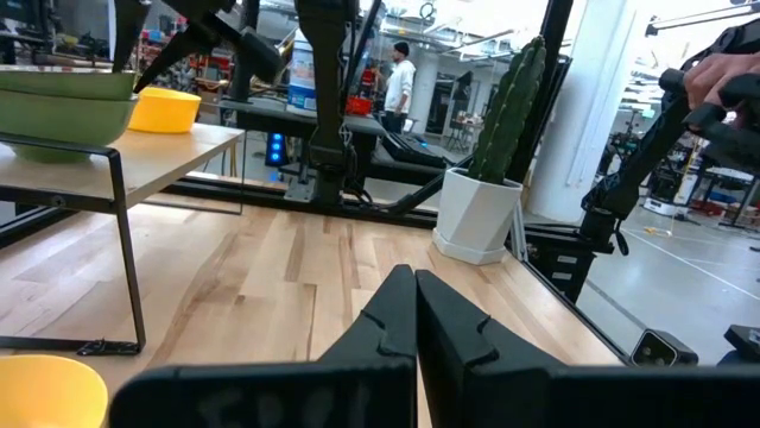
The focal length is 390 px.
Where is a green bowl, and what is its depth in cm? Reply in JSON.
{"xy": [90, 83], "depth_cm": 30.8}
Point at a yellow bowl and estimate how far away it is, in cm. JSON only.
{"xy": [164, 113], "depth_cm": 56.2}
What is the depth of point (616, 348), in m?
0.556
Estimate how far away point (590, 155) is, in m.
3.821
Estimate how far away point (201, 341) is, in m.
0.393
